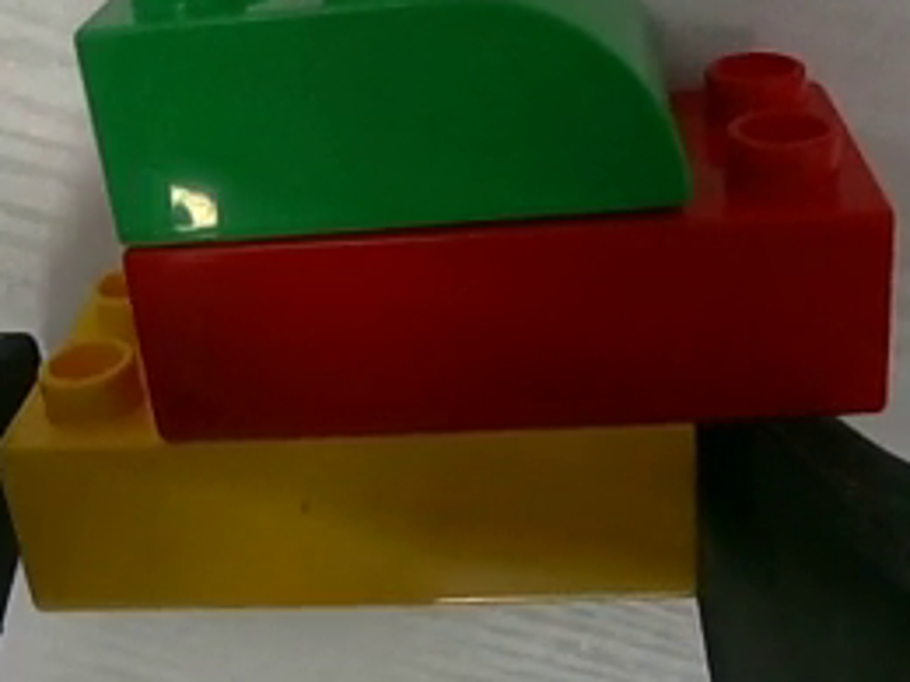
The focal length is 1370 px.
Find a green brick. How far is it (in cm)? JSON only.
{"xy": [418, 61], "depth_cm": 10.5}
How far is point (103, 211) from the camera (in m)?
0.150
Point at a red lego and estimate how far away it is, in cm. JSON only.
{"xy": [736, 306], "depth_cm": 11.0}
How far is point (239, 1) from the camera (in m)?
0.108
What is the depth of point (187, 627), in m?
0.174
